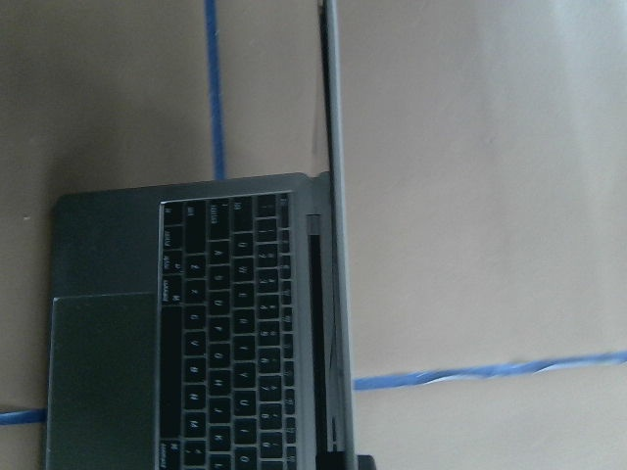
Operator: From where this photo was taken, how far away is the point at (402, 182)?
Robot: The point at (402, 182) sits about 39.5 centimeters away.
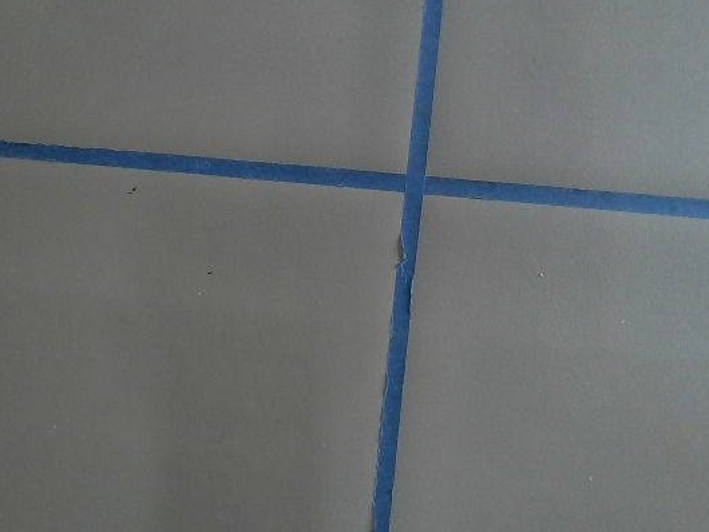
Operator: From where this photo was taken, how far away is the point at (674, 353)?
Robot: The point at (674, 353) sits about 33.7 centimeters away.
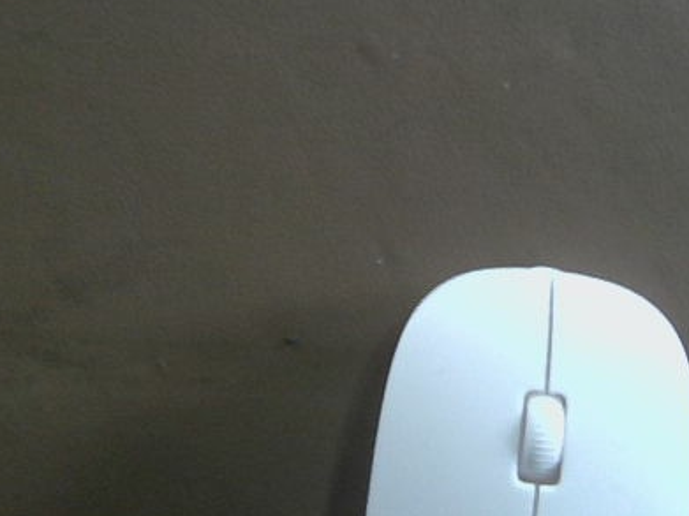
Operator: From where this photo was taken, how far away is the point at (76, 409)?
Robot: The point at (76, 409) sits about 17.0 centimeters away.
